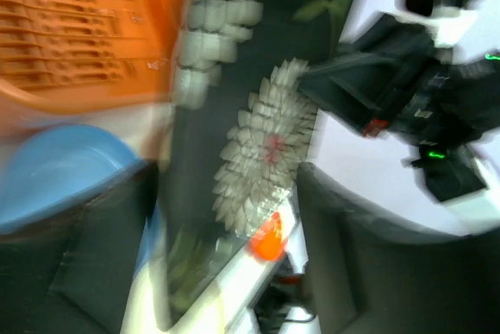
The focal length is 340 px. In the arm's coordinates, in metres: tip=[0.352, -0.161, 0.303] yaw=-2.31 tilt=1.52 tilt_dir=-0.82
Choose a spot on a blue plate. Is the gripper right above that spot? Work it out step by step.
Blue plate: pixel (64, 163)
Where the gripper would land: left of the image
Gap right in the image ≈ 0.063 m
Gap up in the image ≈ 0.112 m
Image right, in the arm's axes = (cos(yaw), sin(yaw)) = (cos(-2.31), sin(-2.31)) = (-0.674, -0.739)
Image up, in the arm's axes = (-sin(yaw), cos(yaw)) = (0.739, -0.674)
Move = gap right × image right + gap up × image up = 0.063 × (-0.674, -0.739) + 0.112 × (0.739, -0.674) = (0.040, -0.122) m
Target = tip + move = (0.352, -0.161) + (0.040, -0.122) = (0.392, -0.283) m
Distance to move = √(0.040² + (-0.122)²) = 0.128 m
Lined up (within 0.02 m)? 0.128 ≥ 0.02, so no
